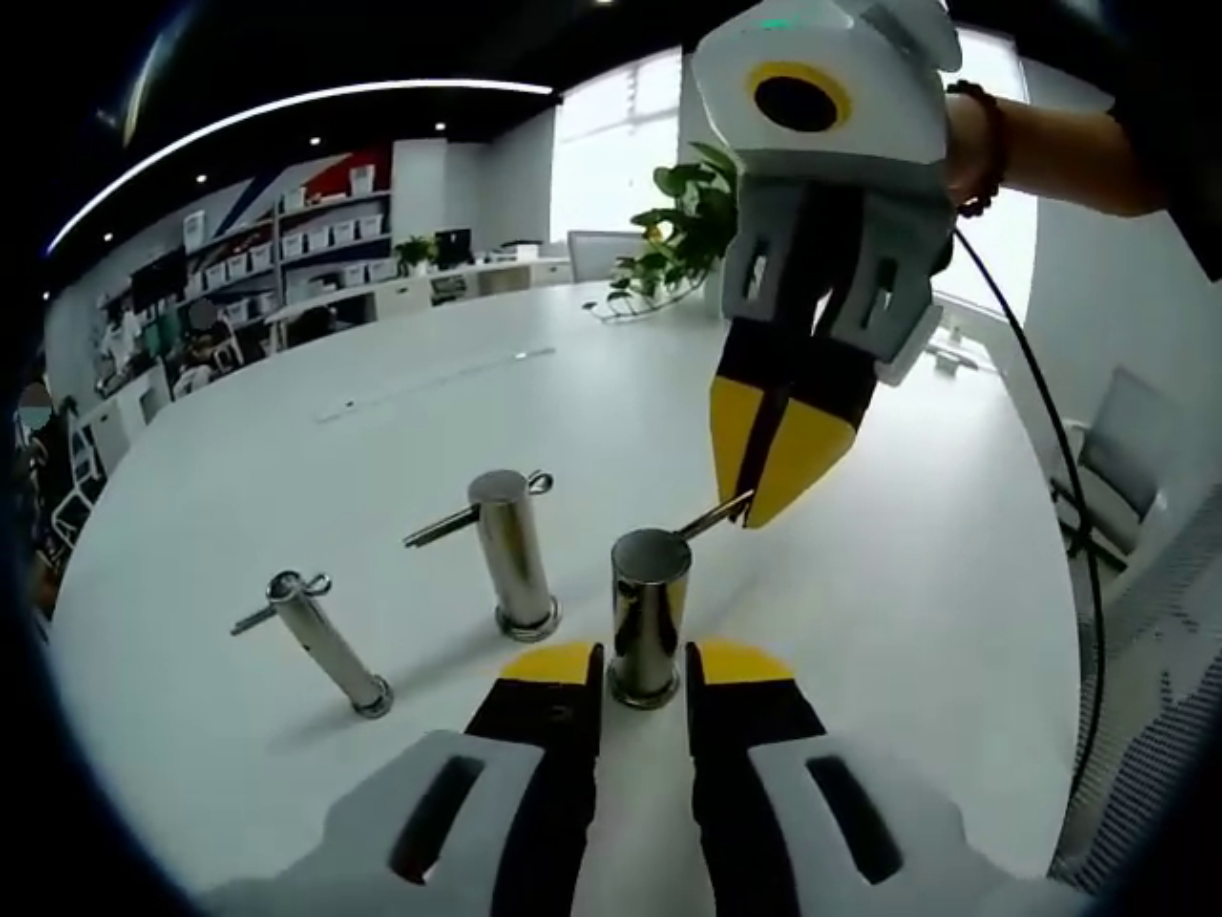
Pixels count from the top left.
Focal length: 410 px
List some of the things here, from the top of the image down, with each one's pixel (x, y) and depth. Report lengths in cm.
1. white storage bin: [361, 178], 306.8 cm
2. white storage bin: [369, 226], 346.4 cm
3. green potted plant: [688, 239], 64.0 cm
4. black computer monitor: [453, 247], 300.8 cm
5. green potted plant: [417, 253], 254.0 cm
6. gray office chair: [592, 255], 151.3 cm
7. white storage bin: [380, 270], 378.8 cm
8. white storage bin: [356, 274], 358.5 cm

